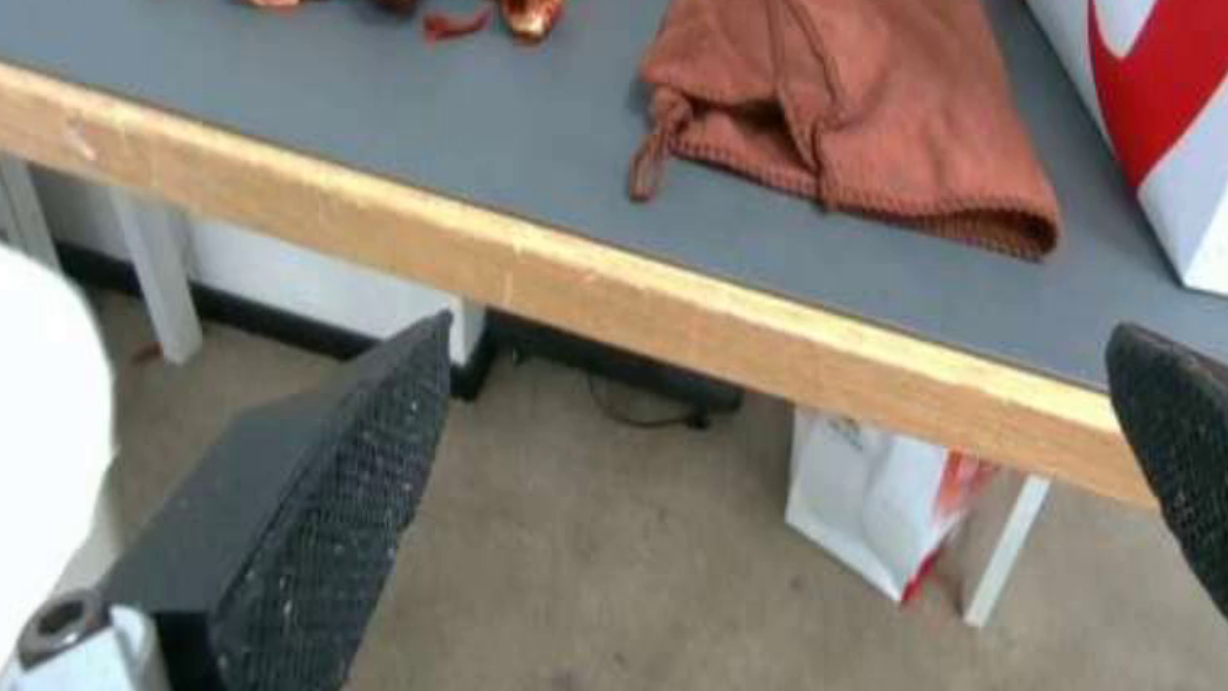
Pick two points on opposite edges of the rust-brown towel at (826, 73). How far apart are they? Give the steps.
Physical span ≈ 16.0 cm
Edges: (652, 47), (1011, 101)
Span in the image = √((1011 − 652)² + (101 − 47)²) = 363 px
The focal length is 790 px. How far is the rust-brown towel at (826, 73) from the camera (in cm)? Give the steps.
Distance from the camera = focal length × physical span ÷ span in the image = 790 × 16.0 ÷ 363 = 34.8 cm
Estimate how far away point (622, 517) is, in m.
1.139
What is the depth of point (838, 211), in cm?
29.3
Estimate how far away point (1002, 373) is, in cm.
25.0
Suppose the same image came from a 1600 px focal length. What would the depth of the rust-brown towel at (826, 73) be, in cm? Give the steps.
Distance from the camera = focal length × physical span ÷ span in the image = 1600 × 16.0 ÷ 363 = 70.5 cm
